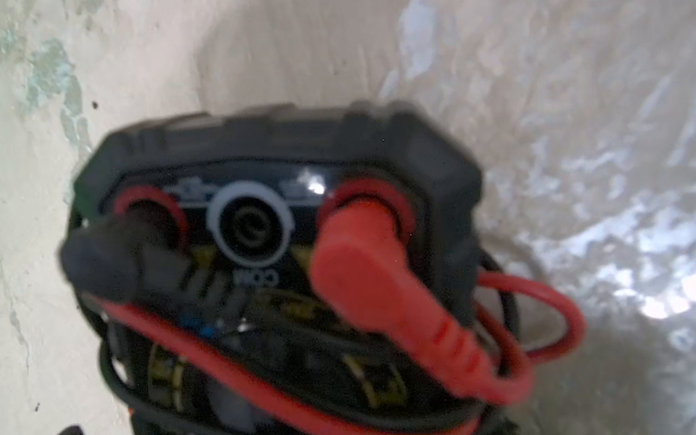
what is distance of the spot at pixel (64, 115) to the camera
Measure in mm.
About 129 mm.
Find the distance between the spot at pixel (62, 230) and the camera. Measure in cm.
About 14 cm.
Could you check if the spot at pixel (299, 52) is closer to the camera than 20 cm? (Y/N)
Y.
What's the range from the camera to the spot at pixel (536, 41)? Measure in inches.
About 3 in.
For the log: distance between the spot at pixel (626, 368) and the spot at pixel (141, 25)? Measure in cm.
About 15 cm.
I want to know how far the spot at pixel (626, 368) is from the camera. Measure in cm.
About 9 cm.
